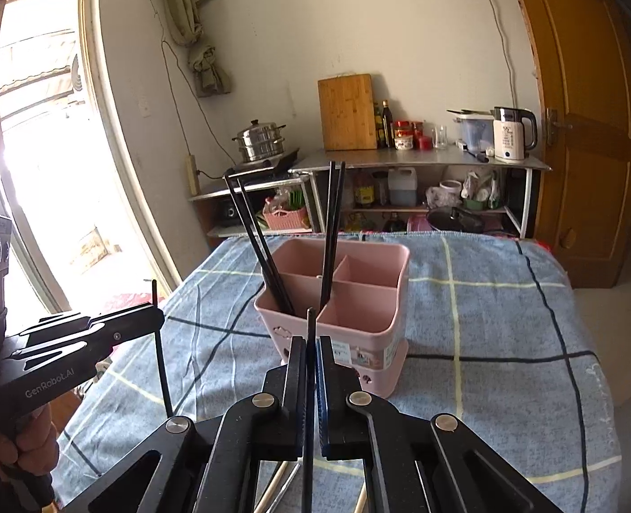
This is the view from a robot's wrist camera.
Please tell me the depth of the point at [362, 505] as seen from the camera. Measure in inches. 6.6 in
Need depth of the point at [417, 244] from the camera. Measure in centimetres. 51.2 cm
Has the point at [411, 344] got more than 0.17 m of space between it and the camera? yes
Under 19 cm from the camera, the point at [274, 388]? yes
